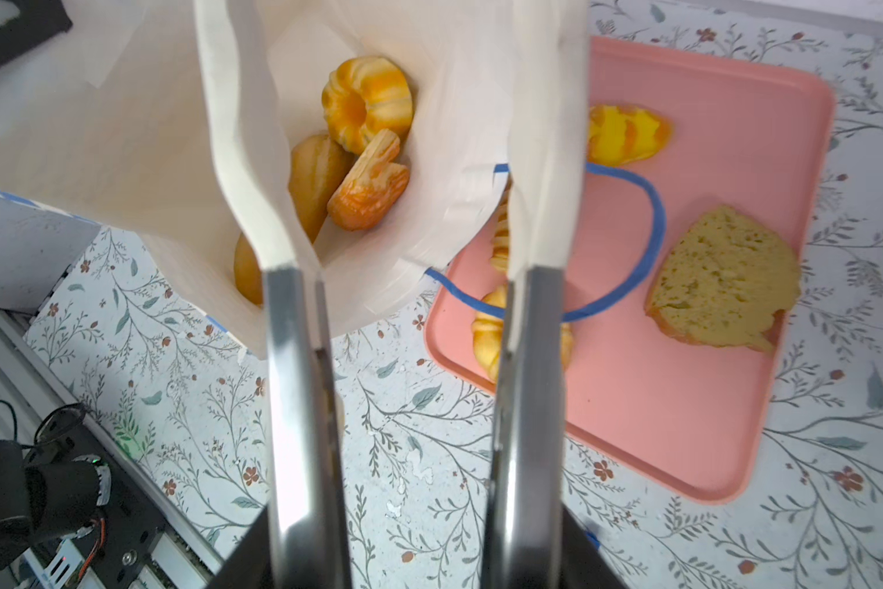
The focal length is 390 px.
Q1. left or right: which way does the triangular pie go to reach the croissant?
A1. right

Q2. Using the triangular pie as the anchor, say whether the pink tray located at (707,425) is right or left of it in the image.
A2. right

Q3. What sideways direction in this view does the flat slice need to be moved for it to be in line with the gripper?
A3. left

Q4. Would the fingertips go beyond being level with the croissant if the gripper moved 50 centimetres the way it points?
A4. yes

